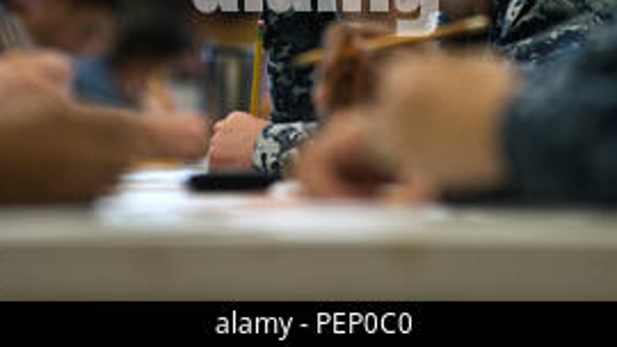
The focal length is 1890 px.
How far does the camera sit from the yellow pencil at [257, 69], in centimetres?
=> Close to 208.0cm.
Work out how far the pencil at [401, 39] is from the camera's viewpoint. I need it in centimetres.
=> Roughly 149.5cm from the viewpoint.
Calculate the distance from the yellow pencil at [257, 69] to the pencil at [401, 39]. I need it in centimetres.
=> Somewhere around 60.1cm.
